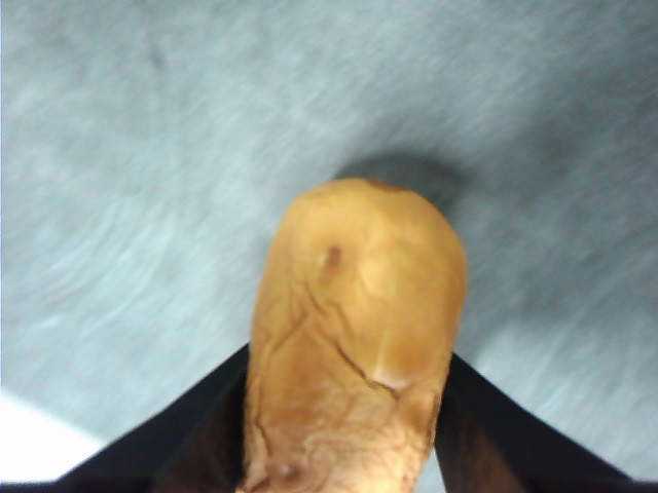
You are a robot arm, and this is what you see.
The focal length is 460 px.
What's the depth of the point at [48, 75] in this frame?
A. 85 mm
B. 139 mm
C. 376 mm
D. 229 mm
B
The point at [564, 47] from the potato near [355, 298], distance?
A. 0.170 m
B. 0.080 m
B
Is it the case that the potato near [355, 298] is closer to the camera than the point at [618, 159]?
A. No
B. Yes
B
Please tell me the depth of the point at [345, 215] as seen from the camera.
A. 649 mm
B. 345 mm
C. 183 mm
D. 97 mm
D
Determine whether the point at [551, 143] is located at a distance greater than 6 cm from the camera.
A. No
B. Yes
B
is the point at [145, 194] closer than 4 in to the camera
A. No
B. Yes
A
